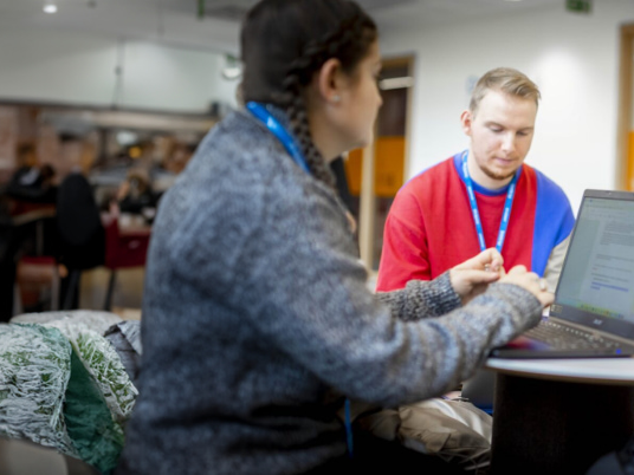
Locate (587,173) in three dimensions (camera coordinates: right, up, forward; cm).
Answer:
(232, 55, 777)

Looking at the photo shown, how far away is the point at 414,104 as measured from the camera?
9490 mm

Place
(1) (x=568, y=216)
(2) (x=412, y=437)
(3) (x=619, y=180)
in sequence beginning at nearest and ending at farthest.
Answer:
(2) (x=412, y=437) → (1) (x=568, y=216) → (3) (x=619, y=180)

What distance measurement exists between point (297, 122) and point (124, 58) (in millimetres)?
9129

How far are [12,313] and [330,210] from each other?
5.14 metres

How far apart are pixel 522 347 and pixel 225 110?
9.31 metres

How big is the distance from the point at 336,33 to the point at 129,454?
2.19ft

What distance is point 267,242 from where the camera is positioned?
3.80 ft

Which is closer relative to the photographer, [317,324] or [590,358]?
[317,324]

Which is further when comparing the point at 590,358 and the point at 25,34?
the point at 25,34

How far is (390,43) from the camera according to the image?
9856mm

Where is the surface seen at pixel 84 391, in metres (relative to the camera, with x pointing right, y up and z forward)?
(-0.62, -0.41, 2.44)

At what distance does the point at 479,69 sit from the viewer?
28.6ft

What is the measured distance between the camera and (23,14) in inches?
352

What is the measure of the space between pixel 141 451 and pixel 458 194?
1.45 meters

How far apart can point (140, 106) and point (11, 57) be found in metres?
1.46

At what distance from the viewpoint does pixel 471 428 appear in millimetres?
2115

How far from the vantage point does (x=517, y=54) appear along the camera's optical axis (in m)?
8.30

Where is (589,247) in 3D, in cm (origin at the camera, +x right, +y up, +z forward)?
(51, -2, 170)

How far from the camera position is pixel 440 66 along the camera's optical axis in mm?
9148

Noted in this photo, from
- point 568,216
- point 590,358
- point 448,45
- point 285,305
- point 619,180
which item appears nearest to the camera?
point 285,305

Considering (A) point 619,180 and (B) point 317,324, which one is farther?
(A) point 619,180

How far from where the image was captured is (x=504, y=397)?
1794mm
